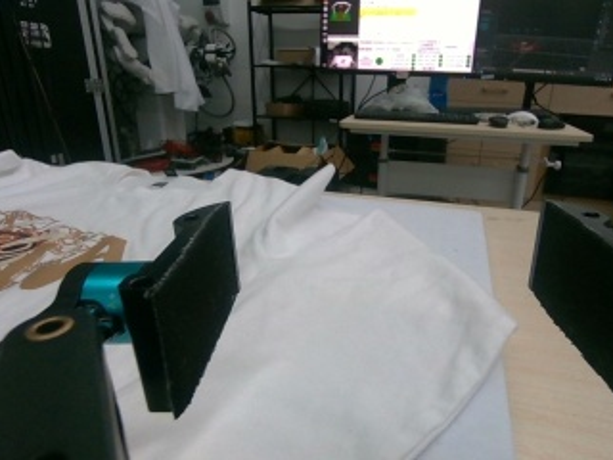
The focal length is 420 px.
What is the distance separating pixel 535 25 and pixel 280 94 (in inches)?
92.26

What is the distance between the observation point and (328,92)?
10.739ft

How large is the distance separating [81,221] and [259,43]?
3.110 m

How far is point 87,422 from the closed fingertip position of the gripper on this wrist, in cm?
7.9

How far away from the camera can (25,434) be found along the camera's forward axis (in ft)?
0.142

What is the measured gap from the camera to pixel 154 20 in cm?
257.0

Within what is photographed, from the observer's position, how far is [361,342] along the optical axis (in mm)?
215

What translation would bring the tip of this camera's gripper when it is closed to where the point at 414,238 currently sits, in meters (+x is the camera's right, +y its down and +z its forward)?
(0.069, 0.001, 0.217)

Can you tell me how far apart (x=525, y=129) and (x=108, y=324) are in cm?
130.6

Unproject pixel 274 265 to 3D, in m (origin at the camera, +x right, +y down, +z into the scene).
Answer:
(-0.022, 0.025, 0.302)

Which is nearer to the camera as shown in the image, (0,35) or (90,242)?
(90,242)

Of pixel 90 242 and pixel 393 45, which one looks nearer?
pixel 90 242

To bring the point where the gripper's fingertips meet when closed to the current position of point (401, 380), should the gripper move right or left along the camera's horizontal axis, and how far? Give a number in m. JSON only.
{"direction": "right", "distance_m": 0.025}

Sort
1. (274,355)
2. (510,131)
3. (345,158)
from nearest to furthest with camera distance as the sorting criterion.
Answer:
(274,355) → (510,131) → (345,158)

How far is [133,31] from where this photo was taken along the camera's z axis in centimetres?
261.4

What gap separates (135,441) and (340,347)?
9.7cm

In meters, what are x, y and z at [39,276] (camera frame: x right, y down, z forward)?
(-0.174, 0.031, 0.287)

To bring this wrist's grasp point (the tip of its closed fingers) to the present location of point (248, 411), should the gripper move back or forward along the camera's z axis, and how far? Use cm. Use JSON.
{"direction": "forward", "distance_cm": 6.4}

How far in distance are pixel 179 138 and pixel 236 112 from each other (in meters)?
0.655

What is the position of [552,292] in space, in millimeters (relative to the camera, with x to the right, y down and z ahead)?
(56, 14, 90)

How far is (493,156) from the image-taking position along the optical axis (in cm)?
216.8

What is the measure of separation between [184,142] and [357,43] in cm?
175.2

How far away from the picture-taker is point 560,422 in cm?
16.2

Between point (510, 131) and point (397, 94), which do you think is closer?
point (510, 131)

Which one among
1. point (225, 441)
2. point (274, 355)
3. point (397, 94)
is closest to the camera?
point (225, 441)

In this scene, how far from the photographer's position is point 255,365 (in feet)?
0.664

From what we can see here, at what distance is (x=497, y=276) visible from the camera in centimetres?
28.1
